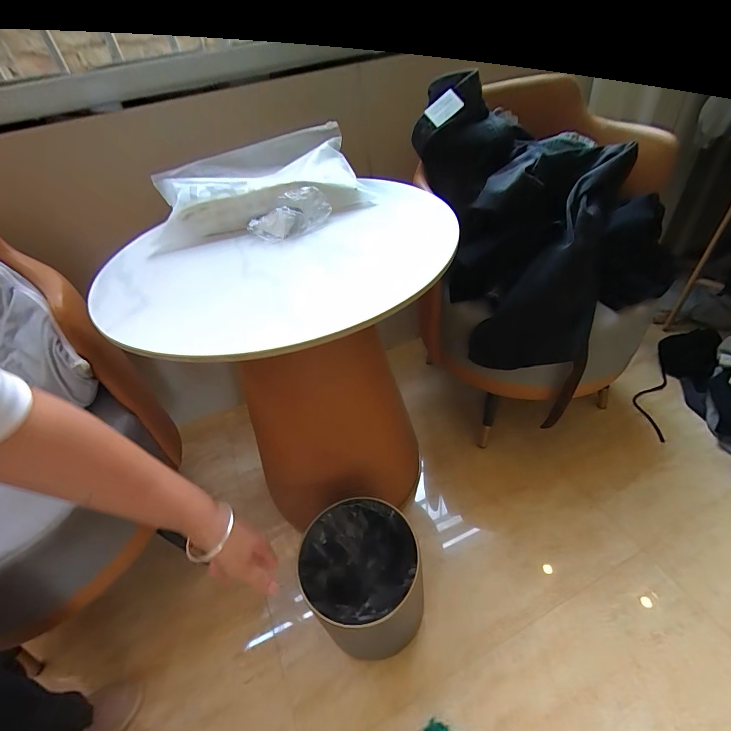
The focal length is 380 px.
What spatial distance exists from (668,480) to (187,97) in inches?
61.07

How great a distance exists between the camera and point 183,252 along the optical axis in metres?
0.660

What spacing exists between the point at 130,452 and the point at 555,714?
0.832 m

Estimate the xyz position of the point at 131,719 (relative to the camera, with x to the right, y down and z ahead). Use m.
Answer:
(-0.454, 0.686, 0.733)

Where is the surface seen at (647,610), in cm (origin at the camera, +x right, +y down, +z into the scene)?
(56.8, 49.4, 76.1)

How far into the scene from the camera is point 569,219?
0.688m

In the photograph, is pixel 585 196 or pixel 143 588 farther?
pixel 143 588

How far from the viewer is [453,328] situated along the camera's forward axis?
2.887ft

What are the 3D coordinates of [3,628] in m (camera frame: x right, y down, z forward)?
(-0.555, 0.403, 0.579)

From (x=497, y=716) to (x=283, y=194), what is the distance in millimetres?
990

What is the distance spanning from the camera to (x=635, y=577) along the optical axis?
806mm

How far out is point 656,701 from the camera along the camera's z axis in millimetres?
670

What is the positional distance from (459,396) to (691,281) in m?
0.966

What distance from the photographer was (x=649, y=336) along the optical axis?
1.300 metres

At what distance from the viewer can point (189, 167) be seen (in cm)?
77.2

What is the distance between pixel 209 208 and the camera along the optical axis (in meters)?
0.644

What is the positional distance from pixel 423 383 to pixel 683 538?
0.729m

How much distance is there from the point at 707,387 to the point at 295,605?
1252mm

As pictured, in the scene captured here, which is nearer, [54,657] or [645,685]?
[645,685]

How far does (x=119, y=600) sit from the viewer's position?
922 mm
